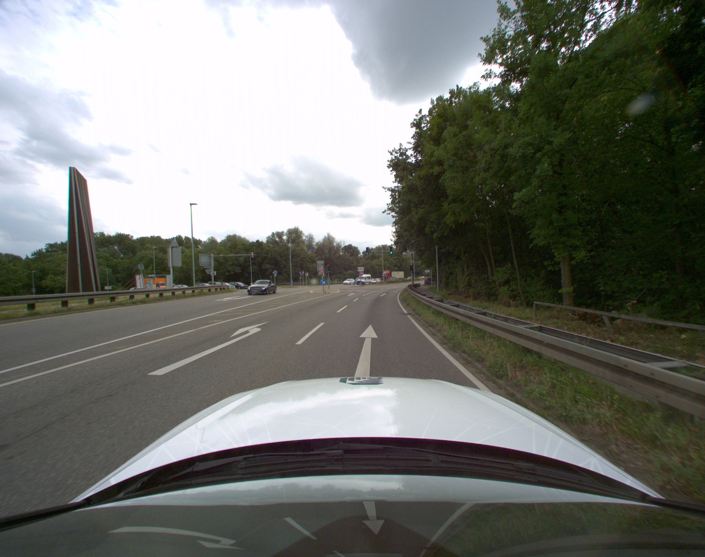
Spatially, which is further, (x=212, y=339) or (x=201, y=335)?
(x=201, y=335)

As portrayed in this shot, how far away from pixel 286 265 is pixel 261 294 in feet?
167

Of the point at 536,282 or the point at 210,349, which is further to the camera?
the point at 536,282

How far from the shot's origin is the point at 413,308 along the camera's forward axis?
499 inches

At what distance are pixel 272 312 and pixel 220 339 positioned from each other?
589 centimetres

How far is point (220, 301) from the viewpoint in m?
18.6

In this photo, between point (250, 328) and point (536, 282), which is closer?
point (250, 328)

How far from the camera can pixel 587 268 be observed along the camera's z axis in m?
11.8

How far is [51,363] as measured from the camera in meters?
4.57

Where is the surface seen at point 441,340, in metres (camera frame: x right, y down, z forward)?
(2.05, 1.54, 6.48)

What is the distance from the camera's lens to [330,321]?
9.56m

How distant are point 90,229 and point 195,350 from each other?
109 ft

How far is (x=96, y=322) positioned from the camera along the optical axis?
914cm

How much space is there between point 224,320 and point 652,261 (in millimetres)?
13623

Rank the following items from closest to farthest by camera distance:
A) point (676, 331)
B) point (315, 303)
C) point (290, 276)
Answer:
1. point (676, 331)
2. point (315, 303)
3. point (290, 276)

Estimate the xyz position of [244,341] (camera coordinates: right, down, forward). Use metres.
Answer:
(-2.70, 1.52, 6.30)

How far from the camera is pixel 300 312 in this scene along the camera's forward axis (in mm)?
12232

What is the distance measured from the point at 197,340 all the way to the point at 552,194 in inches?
397

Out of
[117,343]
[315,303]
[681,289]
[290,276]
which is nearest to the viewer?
[117,343]

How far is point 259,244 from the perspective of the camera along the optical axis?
75512mm

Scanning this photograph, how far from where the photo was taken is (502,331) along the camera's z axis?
4860 millimetres

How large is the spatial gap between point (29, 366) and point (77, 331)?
386 centimetres

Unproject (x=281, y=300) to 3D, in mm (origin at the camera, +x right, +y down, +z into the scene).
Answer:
(-5587, 1728, 19537)
